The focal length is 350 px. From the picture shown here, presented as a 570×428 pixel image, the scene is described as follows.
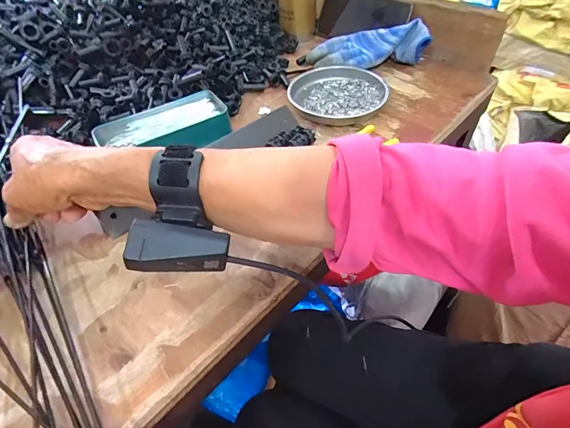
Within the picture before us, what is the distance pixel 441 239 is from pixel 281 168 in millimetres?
111

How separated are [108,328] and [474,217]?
0.913 feet

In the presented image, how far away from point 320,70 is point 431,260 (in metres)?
0.383

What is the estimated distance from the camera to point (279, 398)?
39.8cm

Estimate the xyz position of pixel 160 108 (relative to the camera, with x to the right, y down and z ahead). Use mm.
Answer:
(-159, -134, 447)

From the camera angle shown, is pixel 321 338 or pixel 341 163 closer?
pixel 341 163

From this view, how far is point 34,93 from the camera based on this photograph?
495mm

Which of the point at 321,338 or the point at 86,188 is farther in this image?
the point at 321,338

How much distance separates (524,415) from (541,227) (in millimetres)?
201

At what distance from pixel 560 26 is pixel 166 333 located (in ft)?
5.523

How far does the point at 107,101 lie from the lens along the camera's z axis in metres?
0.461

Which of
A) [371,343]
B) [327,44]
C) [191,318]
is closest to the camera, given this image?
[191,318]

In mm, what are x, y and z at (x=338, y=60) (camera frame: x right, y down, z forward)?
(81, -232, 527)

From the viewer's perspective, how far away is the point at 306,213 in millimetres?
237

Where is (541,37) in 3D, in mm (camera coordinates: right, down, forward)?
(993, -684, 1353)

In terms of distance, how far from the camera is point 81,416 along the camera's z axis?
0.237 meters

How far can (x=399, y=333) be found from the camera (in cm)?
43.9

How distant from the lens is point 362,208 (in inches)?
8.91

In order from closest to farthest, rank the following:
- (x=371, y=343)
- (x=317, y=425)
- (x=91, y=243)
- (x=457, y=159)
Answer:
(x=457, y=159) → (x=91, y=243) → (x=317, y=425) → (x=371, y=343)

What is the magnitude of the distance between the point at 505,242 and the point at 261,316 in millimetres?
186

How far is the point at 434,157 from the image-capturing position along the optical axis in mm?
222

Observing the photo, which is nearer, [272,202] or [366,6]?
[272,202]

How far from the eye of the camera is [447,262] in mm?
220
